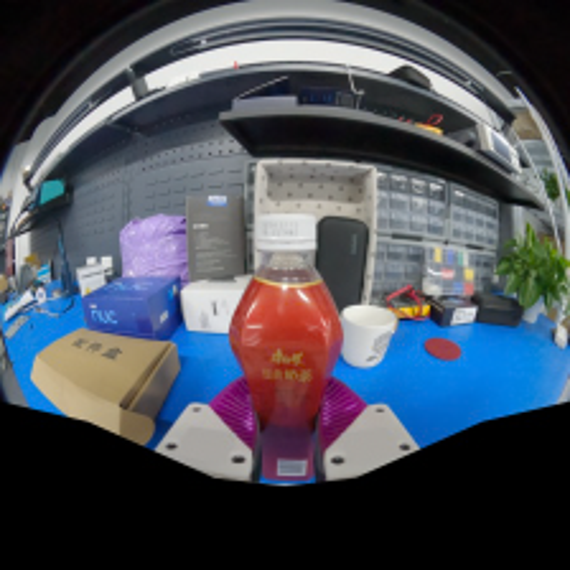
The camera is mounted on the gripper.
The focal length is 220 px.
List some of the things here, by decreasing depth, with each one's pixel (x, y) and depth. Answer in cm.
- clear plastic organizer box: [416, 204], 49.6 cm
- purple plastic bag: [156, 245], 48.0 cm
- dark gray box: [215, 225], 47.5 cm
- black rectangular case: [342, 243], 43.9 cm
- white box: [204, 306], 43.2 cm
- black box: [446, 311], 43.2 cm
- red round coaster: [446, 349], 34.6 cm
- blue box: [125, 306], 32.5 cm
- white mug: [367, 332], 29.8 cm

